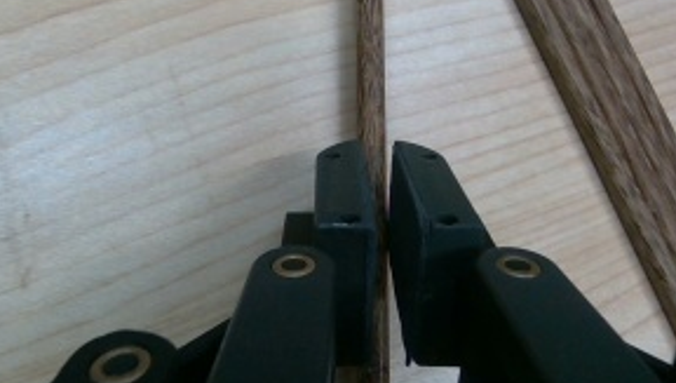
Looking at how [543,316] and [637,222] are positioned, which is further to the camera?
[637,222]

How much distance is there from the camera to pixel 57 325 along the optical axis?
0.10m

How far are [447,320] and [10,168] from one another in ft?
0.30

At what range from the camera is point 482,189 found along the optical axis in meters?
0.13

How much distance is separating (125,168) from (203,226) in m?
0.02

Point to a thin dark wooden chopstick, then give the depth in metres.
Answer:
(369, 17), 0.125 metres

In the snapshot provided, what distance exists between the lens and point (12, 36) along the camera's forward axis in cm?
11.0

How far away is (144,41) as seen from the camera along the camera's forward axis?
0.12 meters

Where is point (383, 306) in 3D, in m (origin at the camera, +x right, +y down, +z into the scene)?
(0.008, 0.021, 0.094)

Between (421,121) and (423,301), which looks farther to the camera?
(421,121)

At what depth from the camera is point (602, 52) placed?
5.51 inches

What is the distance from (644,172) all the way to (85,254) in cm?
13.5

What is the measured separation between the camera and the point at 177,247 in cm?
10.6

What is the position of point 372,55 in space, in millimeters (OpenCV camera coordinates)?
(8, -33, 122)

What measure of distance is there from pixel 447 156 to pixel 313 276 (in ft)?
0.21

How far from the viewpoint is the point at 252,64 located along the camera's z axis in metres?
0.12

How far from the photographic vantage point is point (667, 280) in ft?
0.42

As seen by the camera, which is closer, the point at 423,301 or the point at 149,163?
the point at 423,301
